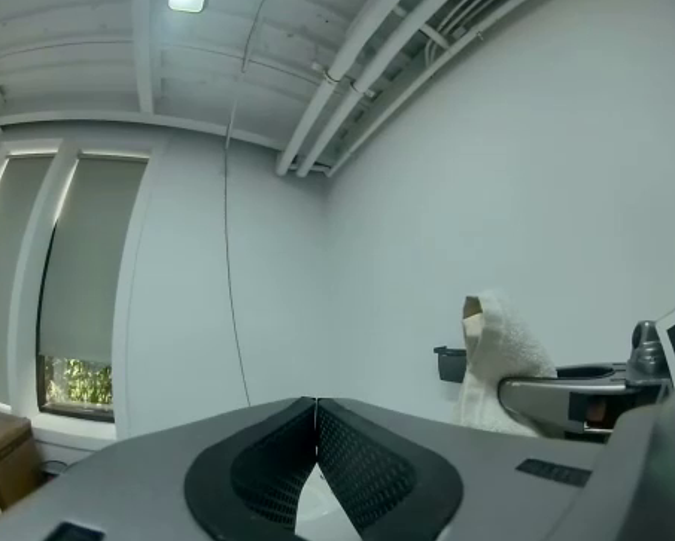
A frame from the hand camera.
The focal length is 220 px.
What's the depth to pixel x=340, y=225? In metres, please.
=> Around 1.85 m
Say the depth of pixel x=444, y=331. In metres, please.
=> Around 0.96 m
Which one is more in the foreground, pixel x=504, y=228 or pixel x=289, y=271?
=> Pixel x=504, y=228
